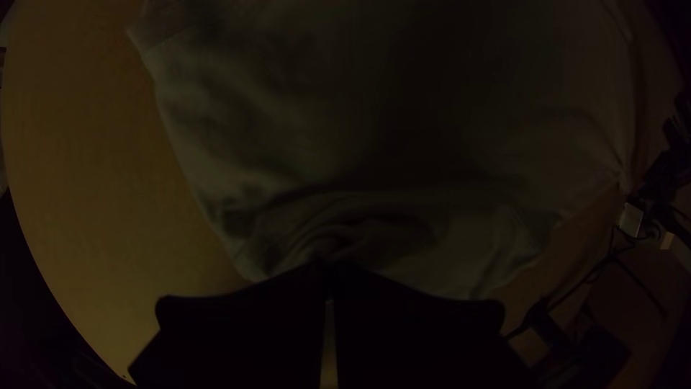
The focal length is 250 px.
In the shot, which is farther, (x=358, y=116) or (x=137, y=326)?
(x=137, y=326)

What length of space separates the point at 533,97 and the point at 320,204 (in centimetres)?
15.1

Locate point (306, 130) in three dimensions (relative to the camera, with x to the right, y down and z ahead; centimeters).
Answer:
(-1.0, -2.9, 10.6)

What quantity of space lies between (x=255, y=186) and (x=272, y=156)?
0.051 feet

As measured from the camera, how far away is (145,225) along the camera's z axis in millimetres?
126

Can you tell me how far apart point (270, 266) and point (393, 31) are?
130 millimetres

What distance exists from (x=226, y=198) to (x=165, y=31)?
3.42 inches

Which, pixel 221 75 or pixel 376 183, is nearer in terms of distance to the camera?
pixel 221 75

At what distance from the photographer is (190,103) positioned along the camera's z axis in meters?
0.089

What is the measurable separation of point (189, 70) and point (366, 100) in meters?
0.080

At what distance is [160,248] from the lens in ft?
0.436

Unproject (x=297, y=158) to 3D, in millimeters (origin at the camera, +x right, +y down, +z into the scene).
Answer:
(-14, -17, 109)

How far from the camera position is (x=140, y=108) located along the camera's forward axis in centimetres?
10.4

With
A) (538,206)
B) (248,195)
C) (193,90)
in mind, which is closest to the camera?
(193,90)

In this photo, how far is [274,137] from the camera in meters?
0.104

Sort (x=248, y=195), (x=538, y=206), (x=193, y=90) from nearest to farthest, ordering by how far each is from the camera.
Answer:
(x=193, y=90) < (x=248, y=195) < (x=538, y=206)

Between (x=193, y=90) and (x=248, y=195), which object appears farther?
(x=248, y=195)

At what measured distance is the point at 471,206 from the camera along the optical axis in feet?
0.420

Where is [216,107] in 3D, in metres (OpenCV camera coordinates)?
(-0.048, -0.038, 0.093)

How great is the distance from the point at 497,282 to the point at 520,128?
0.114 meters

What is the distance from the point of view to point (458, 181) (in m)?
0.124

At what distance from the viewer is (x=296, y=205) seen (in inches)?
4.57

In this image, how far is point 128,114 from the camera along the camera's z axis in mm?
104
